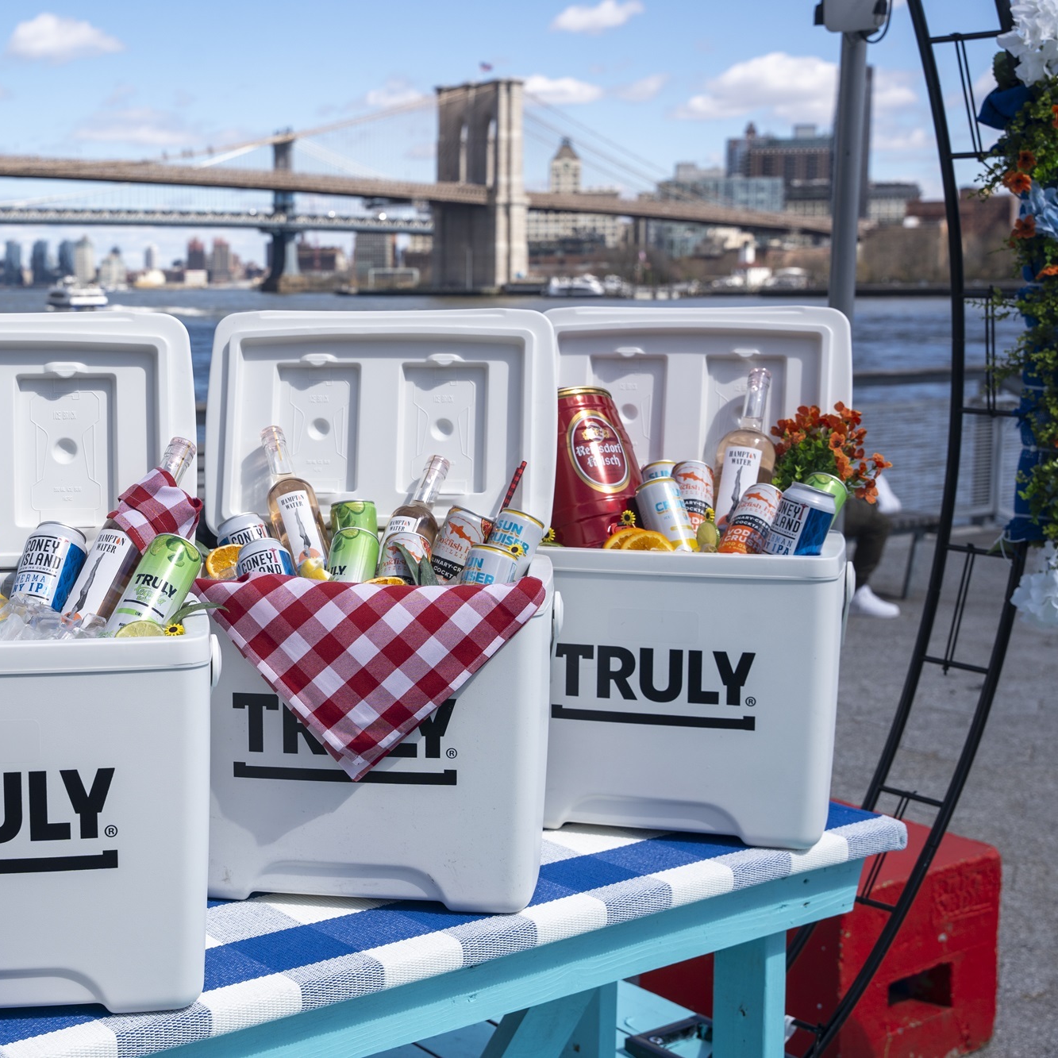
the depth at the red gingham napkin at x=366, y=650?
(a) 0.29 metres (b) 2.09 metres (c) 0.55 metres (d) 1.07 metres
Answer: b
the depth at the surface at x=150, y=688?
(a) 0.53 metres (b) 1.01 metres (c) 1.91 metres
Answer: c
Quick one: depth of the surface at x=494, y=803?
(a) 2.10 metres (b) 3.38 metres
Answer: a
